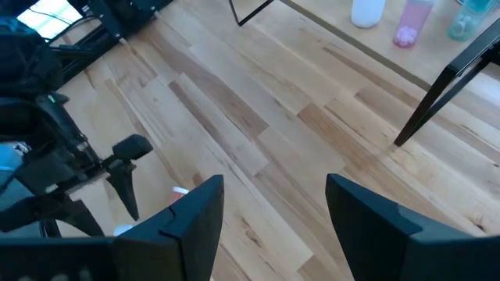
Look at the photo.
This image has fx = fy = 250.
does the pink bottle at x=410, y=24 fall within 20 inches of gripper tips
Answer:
Yes
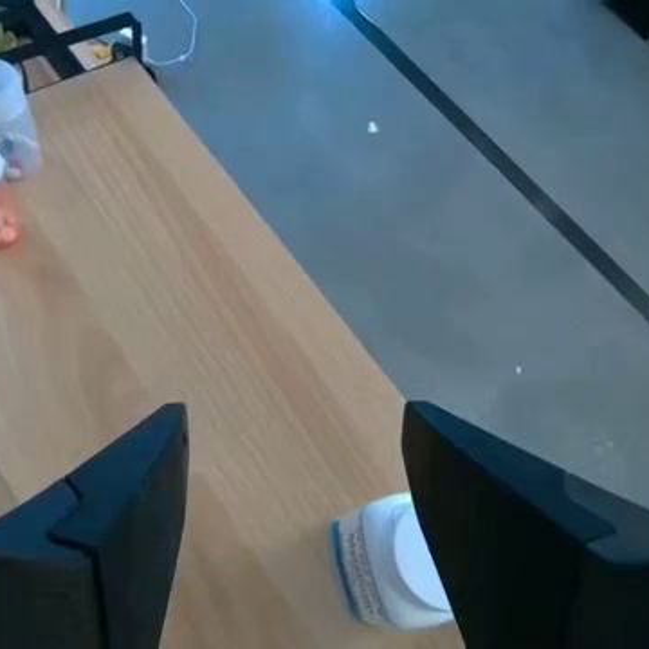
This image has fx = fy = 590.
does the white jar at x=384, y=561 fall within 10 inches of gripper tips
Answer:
Yes
